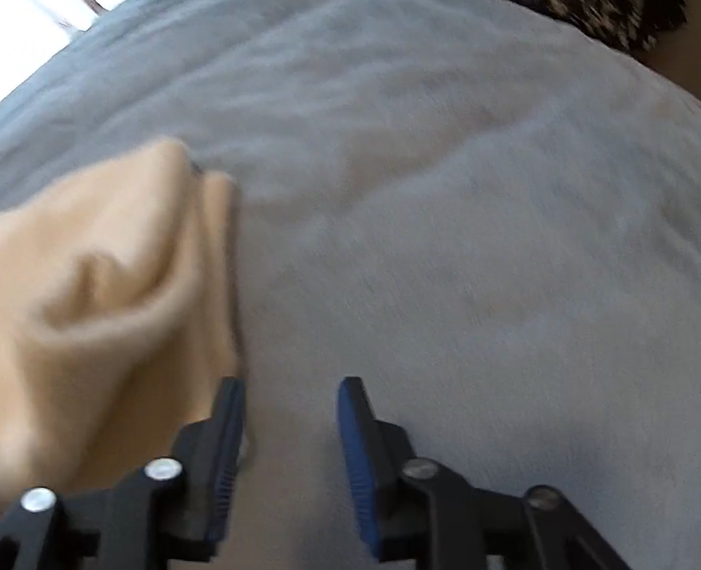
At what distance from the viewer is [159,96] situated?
448mm

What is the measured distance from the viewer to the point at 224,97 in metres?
0.40

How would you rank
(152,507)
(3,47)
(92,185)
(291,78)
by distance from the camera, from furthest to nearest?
(3,47), (291,78), (92,185), (152,507)

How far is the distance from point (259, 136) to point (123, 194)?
0.14 metres

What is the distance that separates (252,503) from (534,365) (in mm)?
151

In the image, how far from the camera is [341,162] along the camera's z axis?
0.30 metres

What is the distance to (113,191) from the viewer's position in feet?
0.85

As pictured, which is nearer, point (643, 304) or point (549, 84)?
point (643, 304)

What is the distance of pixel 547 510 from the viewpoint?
64 mm

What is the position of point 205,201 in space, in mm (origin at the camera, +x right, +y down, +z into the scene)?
(-104, -61, 287)

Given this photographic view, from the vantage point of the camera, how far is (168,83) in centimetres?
46.4

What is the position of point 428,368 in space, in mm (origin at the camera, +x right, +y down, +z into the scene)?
(39, 41, 202)

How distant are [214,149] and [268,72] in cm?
12.7

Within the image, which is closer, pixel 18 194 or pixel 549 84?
pixel 549 84

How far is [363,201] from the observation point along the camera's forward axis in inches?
10.87

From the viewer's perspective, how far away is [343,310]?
0.767ft

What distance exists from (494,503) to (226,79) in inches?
18.82
